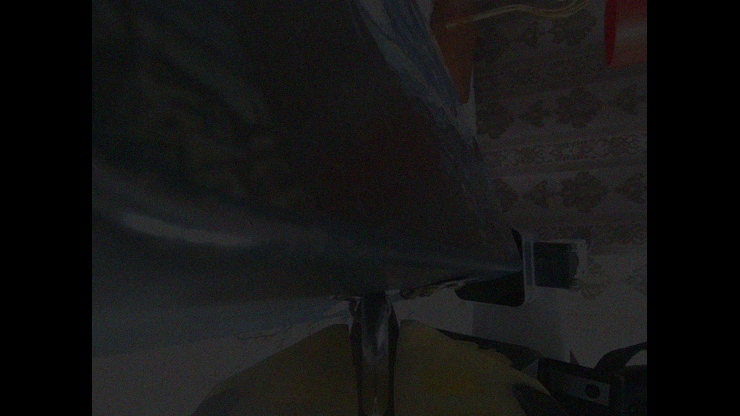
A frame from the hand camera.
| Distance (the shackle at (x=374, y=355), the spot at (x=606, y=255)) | 62.1 cm |
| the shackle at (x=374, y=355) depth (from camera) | 7.6 cm |
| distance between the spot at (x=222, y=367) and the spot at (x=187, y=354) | 1.9 cm |
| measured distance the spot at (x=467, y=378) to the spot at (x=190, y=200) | 6.0 cm |
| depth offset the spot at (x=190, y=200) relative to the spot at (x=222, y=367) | -11.4 cm |
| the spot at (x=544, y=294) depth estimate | 19.0 cm |
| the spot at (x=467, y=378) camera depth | 7.0 cm |
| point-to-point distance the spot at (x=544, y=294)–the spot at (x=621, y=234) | 48.1 cm |
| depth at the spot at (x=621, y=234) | 56.5 cm |
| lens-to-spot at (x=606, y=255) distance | 57.3 cm |
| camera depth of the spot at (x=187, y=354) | 13.6 cm |
